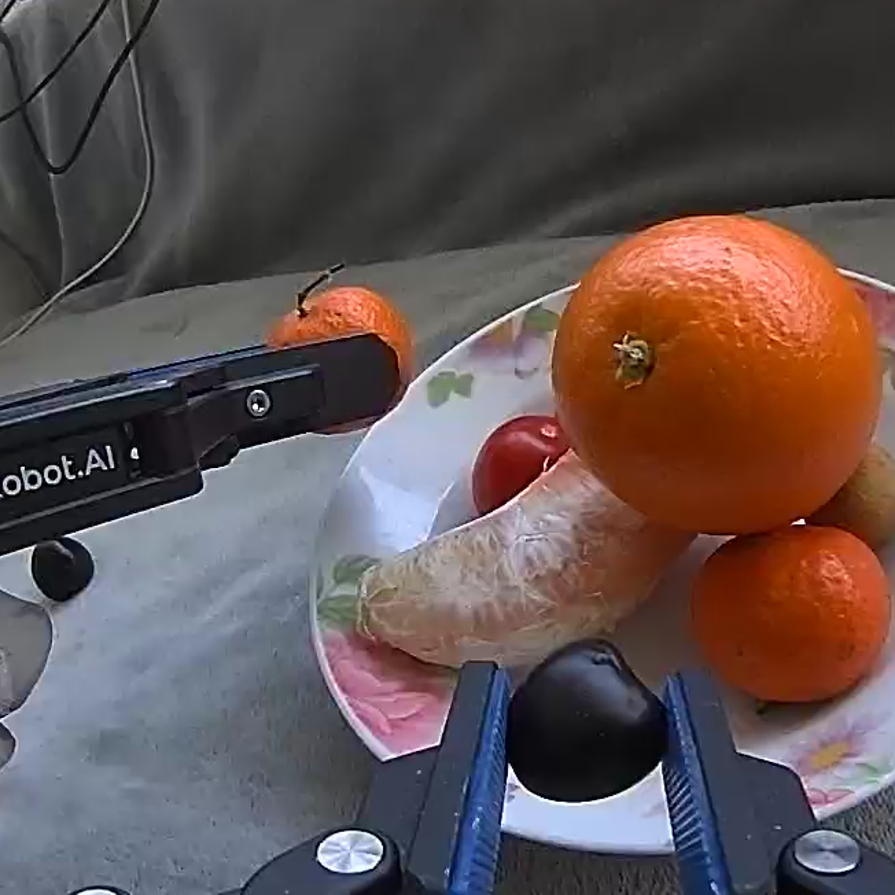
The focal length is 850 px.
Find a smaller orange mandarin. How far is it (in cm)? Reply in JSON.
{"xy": [791, 610], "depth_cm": 15.7}
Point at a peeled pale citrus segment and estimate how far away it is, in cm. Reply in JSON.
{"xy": [516, 573], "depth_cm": 18.6}
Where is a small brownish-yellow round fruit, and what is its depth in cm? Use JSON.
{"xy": [869, 500], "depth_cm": 18.3}
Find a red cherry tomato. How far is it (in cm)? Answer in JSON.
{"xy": [516, 456], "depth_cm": 21.6}
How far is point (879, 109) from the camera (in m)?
0.298
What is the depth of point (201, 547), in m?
0.277
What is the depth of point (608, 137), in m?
0.343
